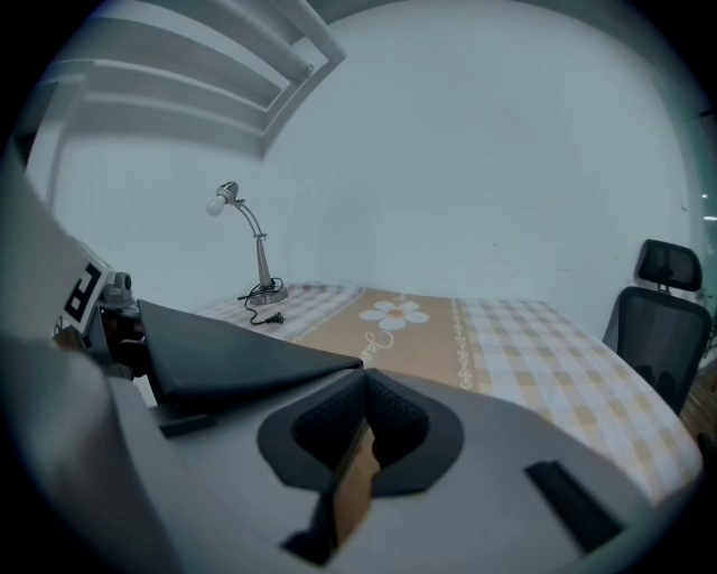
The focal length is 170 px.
Prompt: please estimate depth for pixel column 506, row 272
Round it. Say it as you would aloud.
Response: forty-four centimetres

Prompt: Compute the depth of pixel column 225, row 281 in camera coordinates. Round it. Say it as you would aloud.
Response: sixty-three centimetres

Prompt: What's the distance to pixel column 322, row 158 from the camera position? Round it. Say it as you would aloud.
Response: fifty-eight centimetres

Prompt: Q: distance between pixel column 506, row 272 and pixel column 333, row 344? Round it. Say it as you would aloud.
Response: fifty-five centimetres

Prompt: At what distance from the camera does pixel column 444, row 279 appear? Round it. Say it as you would aloud.
Response: fifty-three centimetres

